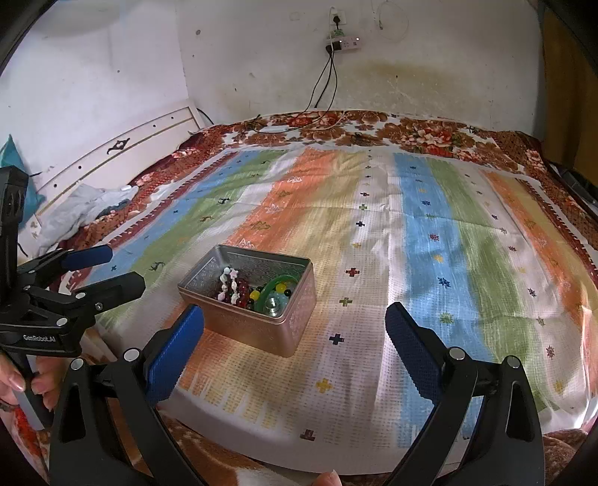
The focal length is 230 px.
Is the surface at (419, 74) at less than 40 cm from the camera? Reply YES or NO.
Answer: NO
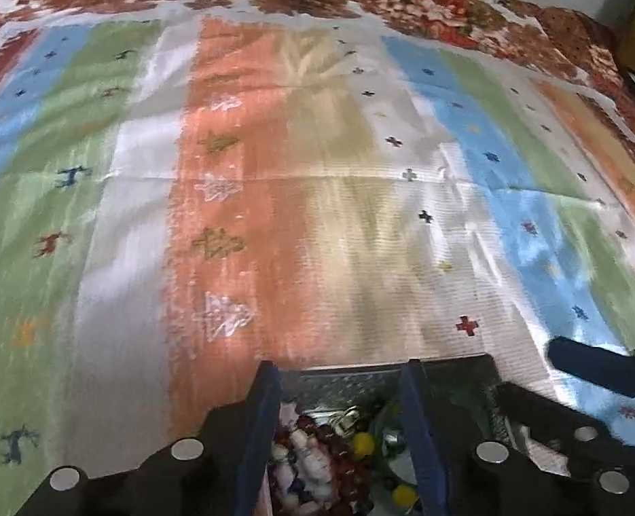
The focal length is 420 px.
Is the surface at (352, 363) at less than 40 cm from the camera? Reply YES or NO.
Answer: YES
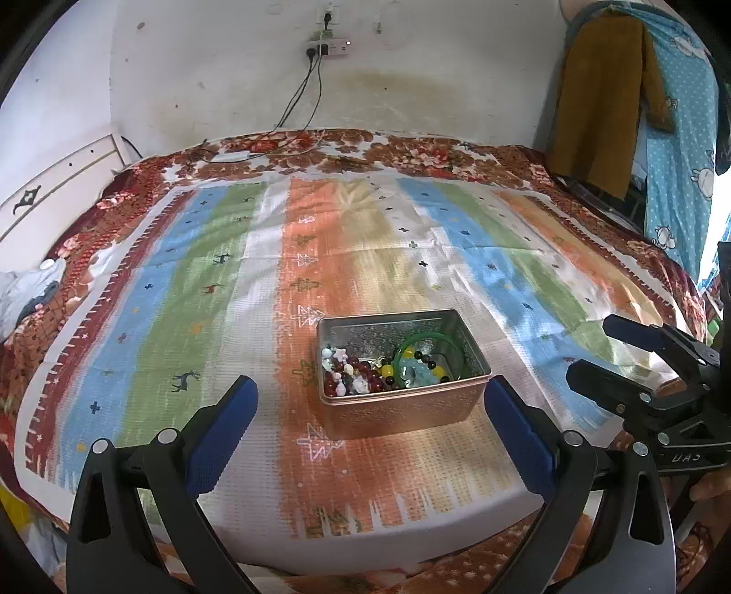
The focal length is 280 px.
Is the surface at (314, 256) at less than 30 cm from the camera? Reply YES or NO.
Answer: NO
